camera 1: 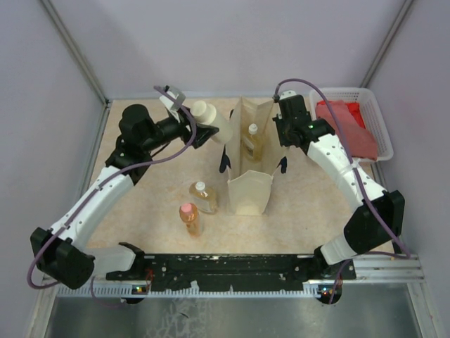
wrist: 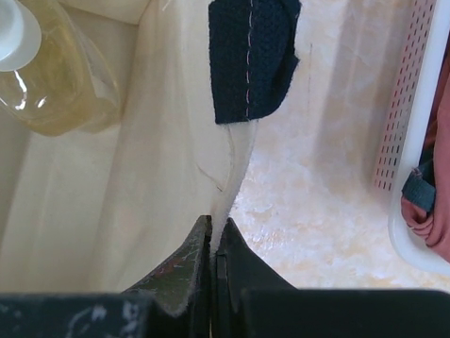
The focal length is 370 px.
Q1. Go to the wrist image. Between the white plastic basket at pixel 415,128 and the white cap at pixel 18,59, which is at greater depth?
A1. white plastic basket

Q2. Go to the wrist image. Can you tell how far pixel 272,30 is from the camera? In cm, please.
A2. 10.0

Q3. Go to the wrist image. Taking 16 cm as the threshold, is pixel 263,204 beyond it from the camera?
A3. Yes

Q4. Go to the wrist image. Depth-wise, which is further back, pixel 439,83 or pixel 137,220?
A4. pixel 137,220

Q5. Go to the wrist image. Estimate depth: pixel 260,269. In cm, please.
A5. 9.3

